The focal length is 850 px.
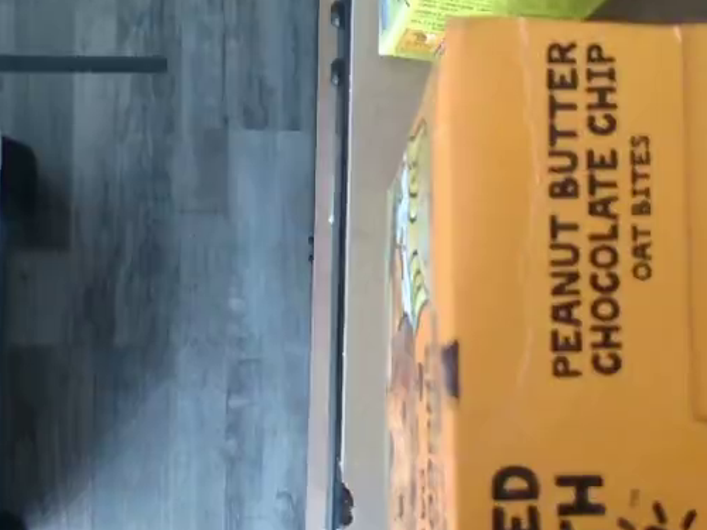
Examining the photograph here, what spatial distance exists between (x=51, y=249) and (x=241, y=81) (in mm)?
289

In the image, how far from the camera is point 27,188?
94.4 centimetres

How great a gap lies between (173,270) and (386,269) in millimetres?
754

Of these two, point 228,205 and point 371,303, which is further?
point 228,205

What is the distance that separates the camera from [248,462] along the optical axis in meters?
0.973

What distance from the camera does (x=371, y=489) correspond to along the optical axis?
26.3 cm

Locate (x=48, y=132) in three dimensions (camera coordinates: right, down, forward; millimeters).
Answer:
(-345, -151, 993)

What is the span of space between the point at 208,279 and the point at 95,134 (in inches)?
8.21

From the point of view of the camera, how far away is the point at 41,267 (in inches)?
38.52

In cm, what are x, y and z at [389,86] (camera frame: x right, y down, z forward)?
(1.2, -5.7, 27.2)

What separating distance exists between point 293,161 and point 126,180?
19.1cm

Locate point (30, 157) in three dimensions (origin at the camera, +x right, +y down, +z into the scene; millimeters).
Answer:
(-341, -113, 926)

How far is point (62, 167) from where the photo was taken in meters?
0.990

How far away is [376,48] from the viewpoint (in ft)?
0.896

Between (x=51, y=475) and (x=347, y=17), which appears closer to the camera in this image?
(x=347, y=17)

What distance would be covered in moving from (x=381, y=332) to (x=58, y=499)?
801mm

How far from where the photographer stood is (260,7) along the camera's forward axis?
1.022 meters

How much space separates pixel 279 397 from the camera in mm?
983

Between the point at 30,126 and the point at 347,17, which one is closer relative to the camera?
the point at 347,17

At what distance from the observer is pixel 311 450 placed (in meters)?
0.909

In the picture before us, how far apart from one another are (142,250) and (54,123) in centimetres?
17.5
